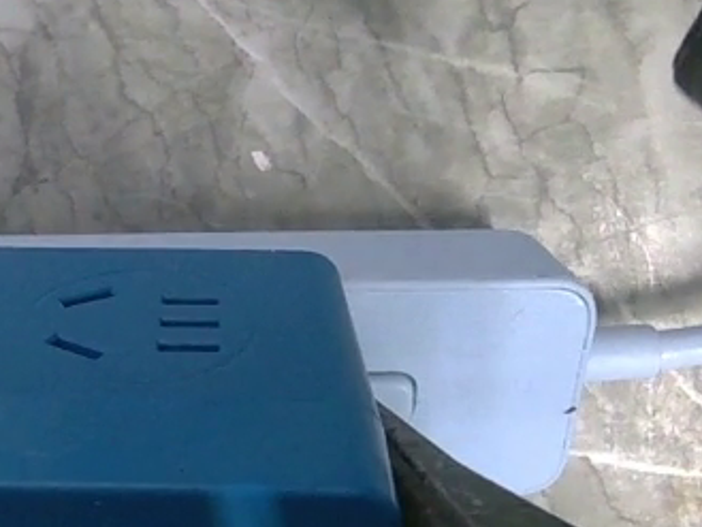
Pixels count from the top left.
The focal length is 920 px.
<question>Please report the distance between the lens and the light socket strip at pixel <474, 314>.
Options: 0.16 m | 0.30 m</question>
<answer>0.16 m</answer>
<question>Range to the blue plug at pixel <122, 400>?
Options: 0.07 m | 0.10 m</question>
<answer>0.10 m</answer>
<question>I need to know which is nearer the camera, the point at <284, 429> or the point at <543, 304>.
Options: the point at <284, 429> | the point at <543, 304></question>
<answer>the point at <284, 429></answer>
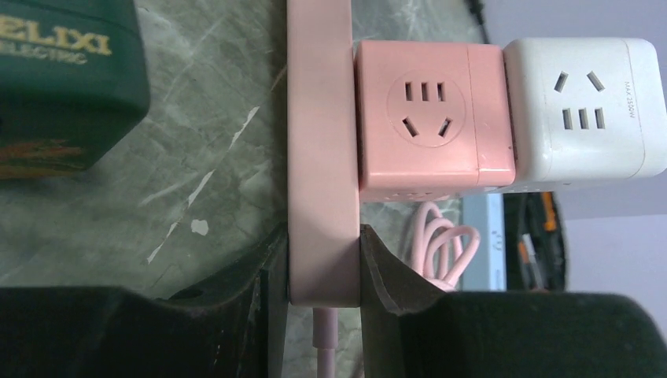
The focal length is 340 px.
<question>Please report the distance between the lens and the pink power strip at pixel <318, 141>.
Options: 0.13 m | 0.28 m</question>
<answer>0.13 m</answer>
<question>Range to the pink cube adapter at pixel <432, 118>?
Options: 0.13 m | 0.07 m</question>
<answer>0.13 m</answer>
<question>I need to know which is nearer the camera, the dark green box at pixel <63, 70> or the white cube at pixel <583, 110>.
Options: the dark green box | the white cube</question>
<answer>the dark green box</answer>
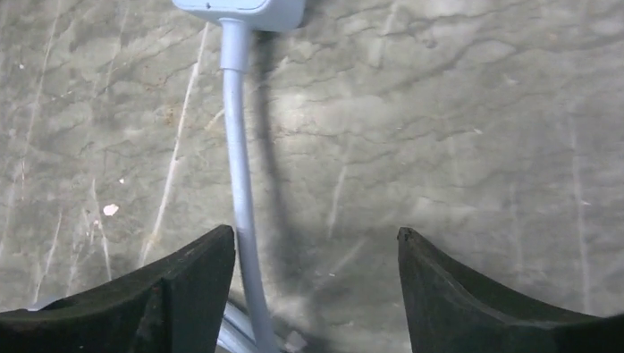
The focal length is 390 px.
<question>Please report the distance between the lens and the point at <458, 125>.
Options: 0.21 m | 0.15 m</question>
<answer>0.15 m</answer>
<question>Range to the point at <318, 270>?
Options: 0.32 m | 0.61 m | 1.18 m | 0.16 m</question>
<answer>0.16 m</answer>
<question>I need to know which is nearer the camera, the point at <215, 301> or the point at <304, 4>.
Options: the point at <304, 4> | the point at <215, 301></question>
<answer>the point at <215, 301></answer>
